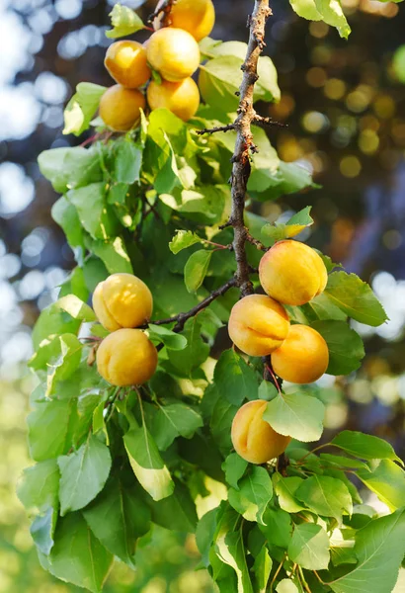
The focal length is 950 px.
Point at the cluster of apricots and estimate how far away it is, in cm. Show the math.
Position in the image: (278, 339)
Endpoints: (256, 462), (295, 242)
Size in pixels = sqrt((295 - 256)^2 + (462 - 242)^2) = 223 px
True size: about 14.0 cm
Distance = focal length * true size / size in pixels = 950 * 14.0 / 223 = 59.6 cm
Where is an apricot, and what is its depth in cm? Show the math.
Position in the image: (292, 273)
Endpoints: (260, 261), (325, 285)
Size in pixels = sqrt((325 - 260)^2 + (285 - 261)^2) = 69 px
True size: about 4.3 cm
Distance = focal length * true size / size in pixels = 950 * 4.3 / 69 = 59.2 cm
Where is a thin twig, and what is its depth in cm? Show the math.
Position in the image: (198, 307)
Endpoints: (153, 324), (236, 282)
Size in pixels = sqrt((236 - 153)^2 + (324 - 282)^2) = 93 px
True size: about 6.5 cm
Distance = focal length * true size / size in pixels = 950 * 6.5 / 93 = 66.4 cm
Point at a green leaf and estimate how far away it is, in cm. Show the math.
Position in the image: (119, 519)
Endpoints: (110, 479), (130, 565)
Size in pixels = sqrt((130 - 110)^2 + (565 - 479)^2) = 88 px
True size: about 6.4 cm
Distance = focal length * true size / size in pixels = 950 * 6.4 / 88 = 69.1 cm
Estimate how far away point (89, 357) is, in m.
0.700
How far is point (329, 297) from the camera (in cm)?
65.1
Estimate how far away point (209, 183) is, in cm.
78.2
